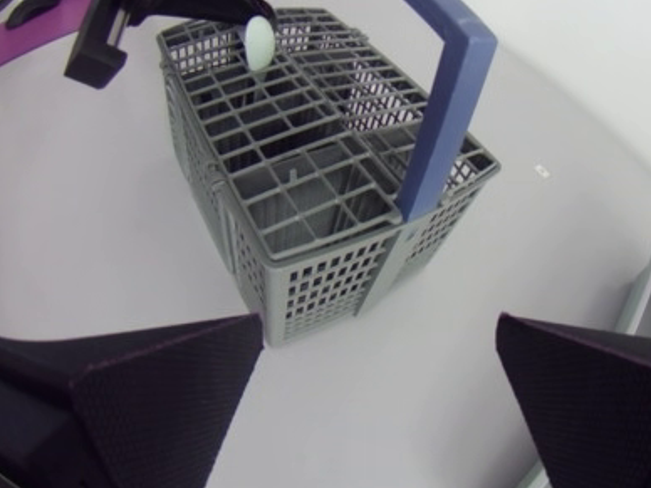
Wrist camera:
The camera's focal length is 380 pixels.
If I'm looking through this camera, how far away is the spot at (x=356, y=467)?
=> roughly 26.2 centimetres
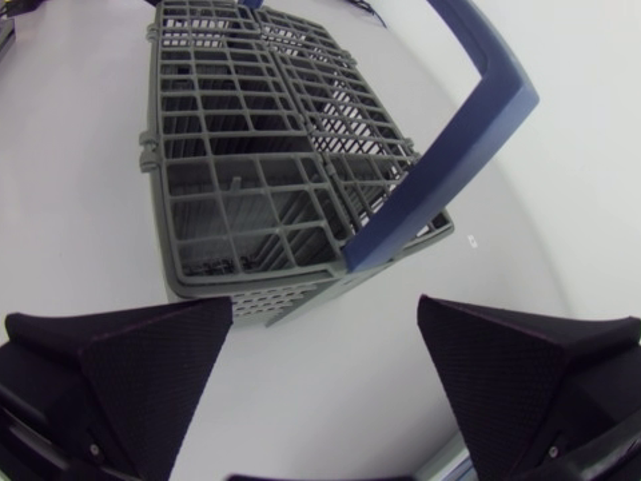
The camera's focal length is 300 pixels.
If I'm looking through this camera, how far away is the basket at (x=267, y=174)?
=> roughly 11.6 centimetres
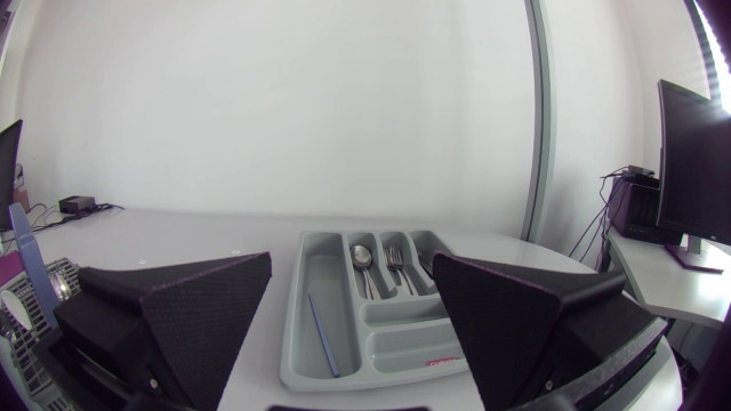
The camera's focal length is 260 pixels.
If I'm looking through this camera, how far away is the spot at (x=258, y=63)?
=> roughly 70.4 centimetres
